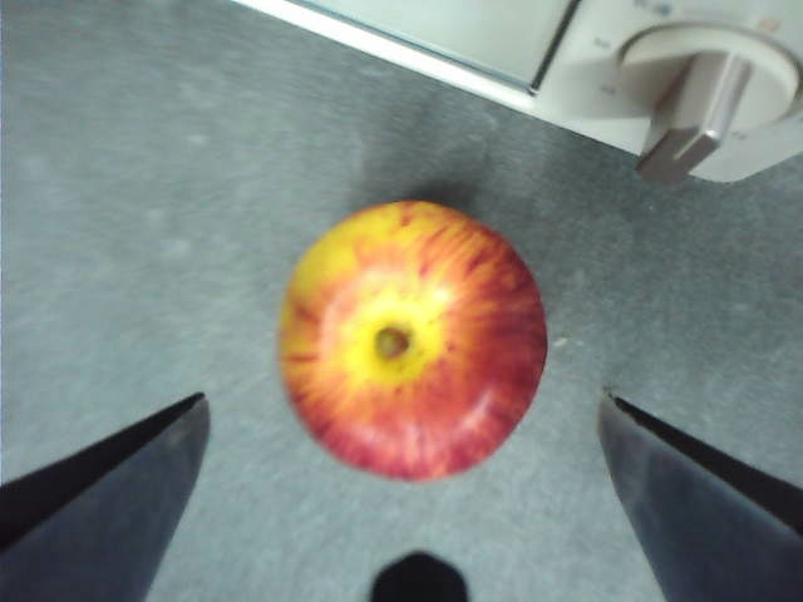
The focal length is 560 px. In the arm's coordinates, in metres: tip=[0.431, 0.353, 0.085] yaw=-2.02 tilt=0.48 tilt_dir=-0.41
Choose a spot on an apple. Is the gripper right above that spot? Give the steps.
Apple: at (414, 329)
Going straight down, the gripper lands at: (410, 408)
Gap right in the image ≈ 0.000 m
Gap up in the image ≈ 0.019 m
Image right, in the arm's axes = (cos(yaw), sin(yaw)) = (cos(-2.02), sin(-2.02)) = (-0.434, -0.901)
Image up, in the arm's axes = (-sin(yaw), cos(yaw)) = (0.901, -0.434)
Move = gap right × image right + gap up × image up = 0.000 × (-0.434, -0.901) + 0.019 × (0.901, -0.434) = (0.017, -0.008) m
New position = tip + move = (0.431, 0.353) + (0.017, -0.008) = (0.448, 0.345) m
Distance to move = √(0.017² + (-0.008)²) = 0.019 m
Lined up (within 0.02 m)? 0.019 < 0.02, so yes
